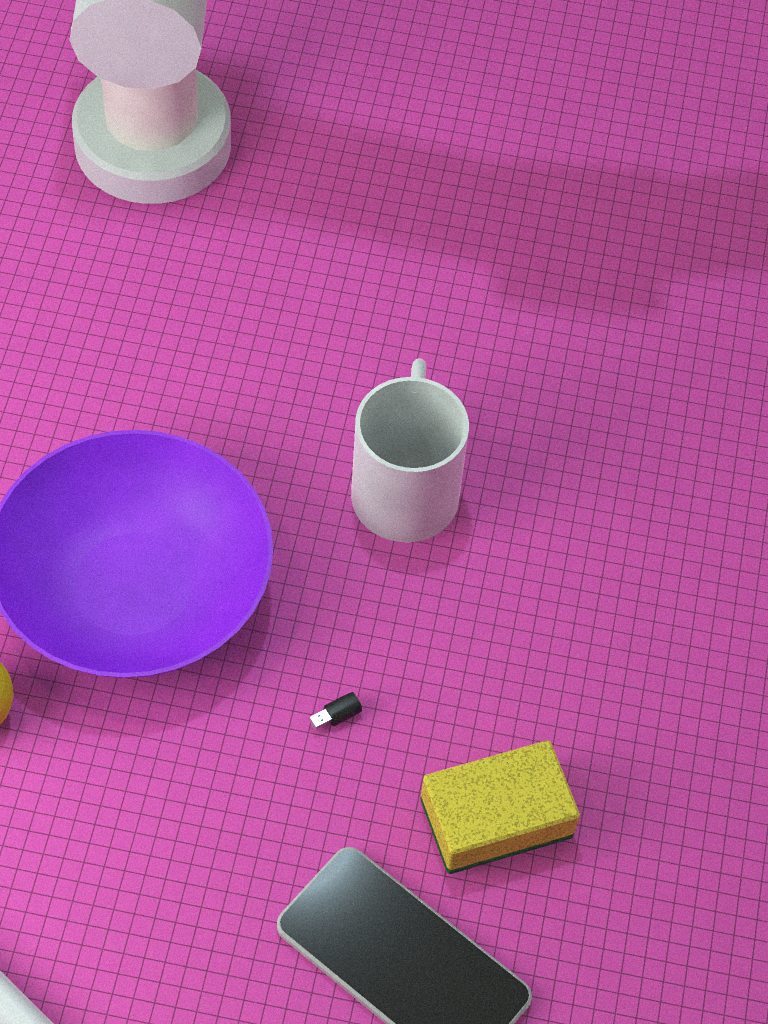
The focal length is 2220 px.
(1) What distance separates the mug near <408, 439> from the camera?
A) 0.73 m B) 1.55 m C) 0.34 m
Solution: B
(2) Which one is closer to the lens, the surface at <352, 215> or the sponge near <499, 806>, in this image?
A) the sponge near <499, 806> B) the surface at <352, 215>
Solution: A
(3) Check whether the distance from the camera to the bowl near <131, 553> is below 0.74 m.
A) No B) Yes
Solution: A
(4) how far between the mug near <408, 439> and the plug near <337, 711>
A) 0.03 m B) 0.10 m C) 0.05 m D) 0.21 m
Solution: D
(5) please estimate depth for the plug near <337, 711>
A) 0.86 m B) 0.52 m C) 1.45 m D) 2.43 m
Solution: C
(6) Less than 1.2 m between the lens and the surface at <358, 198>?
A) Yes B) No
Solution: B
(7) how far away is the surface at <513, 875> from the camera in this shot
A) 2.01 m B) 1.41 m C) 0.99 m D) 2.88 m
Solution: B
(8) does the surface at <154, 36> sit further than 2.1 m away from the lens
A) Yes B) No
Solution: B
